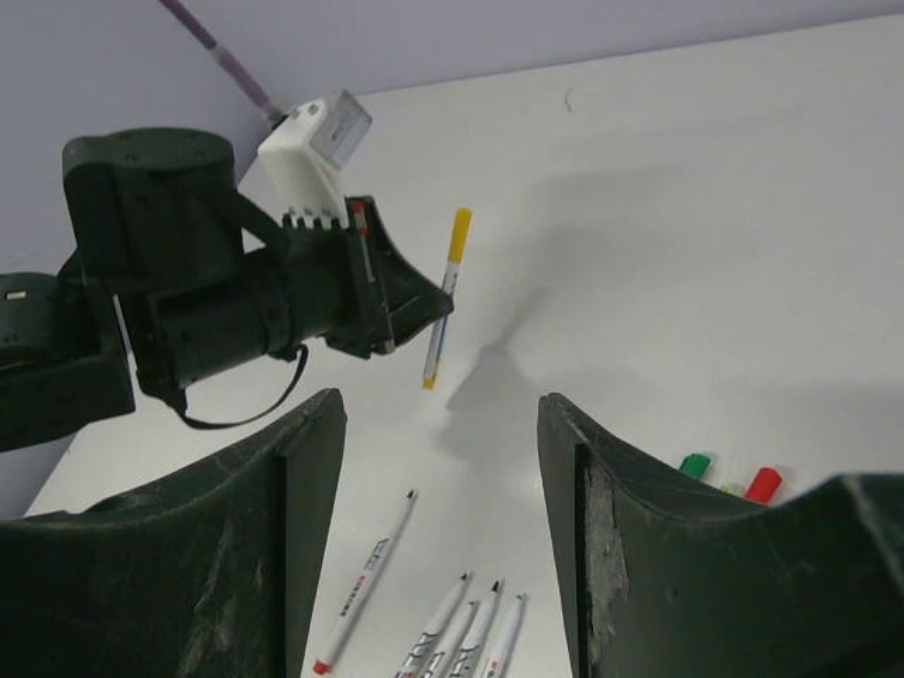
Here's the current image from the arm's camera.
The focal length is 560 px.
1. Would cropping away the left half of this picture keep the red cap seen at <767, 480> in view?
Yes.
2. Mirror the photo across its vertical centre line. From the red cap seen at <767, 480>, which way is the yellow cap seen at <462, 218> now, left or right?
Right.
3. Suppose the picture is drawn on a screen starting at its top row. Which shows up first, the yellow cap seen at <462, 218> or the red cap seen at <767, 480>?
The yellow cap.
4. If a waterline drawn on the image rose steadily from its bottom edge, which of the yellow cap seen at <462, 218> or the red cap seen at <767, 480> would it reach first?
The red cap.
